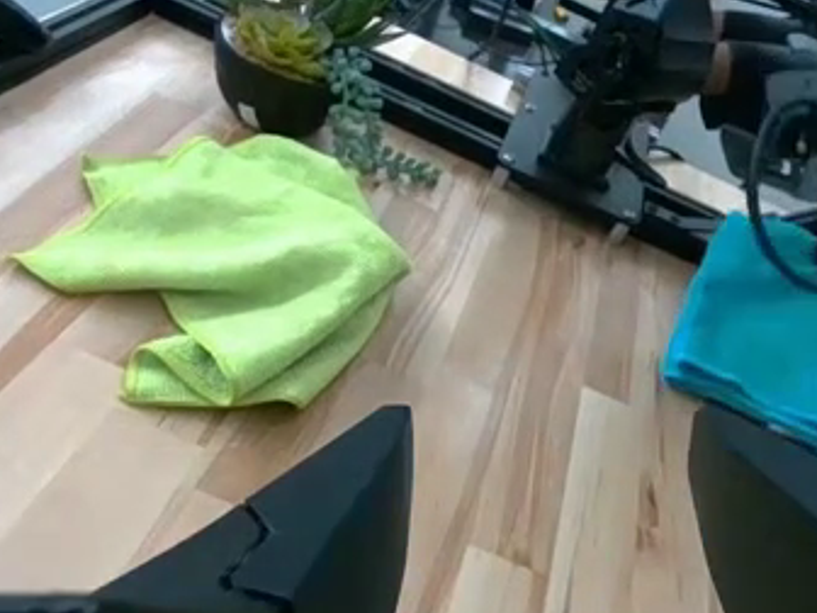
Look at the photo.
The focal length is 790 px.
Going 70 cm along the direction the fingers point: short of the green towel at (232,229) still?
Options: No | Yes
No

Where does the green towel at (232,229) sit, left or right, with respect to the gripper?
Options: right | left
left

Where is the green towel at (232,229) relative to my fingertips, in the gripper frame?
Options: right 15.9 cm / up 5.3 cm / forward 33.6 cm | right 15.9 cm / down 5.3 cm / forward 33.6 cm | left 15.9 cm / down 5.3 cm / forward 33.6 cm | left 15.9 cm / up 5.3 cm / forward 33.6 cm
left 15.9 cm / down 5.3 cm / forward 33.6 cm

